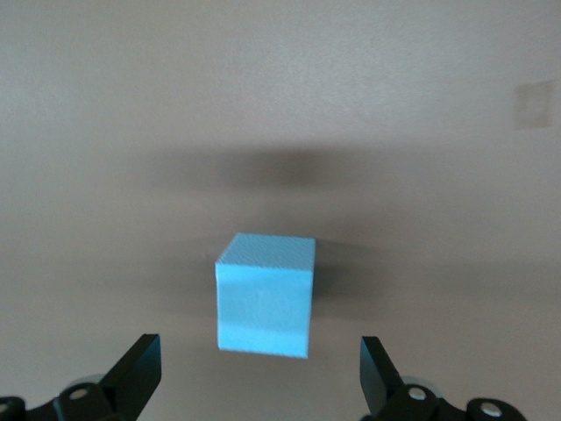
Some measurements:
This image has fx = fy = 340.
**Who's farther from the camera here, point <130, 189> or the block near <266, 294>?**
It's point <130, 189>.

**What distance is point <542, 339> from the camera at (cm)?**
Roughly 27.4 cm.

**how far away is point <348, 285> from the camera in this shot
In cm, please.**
27.4 cm or so.

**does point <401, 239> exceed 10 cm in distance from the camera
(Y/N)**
Y

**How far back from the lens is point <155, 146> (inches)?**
That's 10.0 in.

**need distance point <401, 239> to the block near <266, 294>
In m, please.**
Just about 0.119 m.

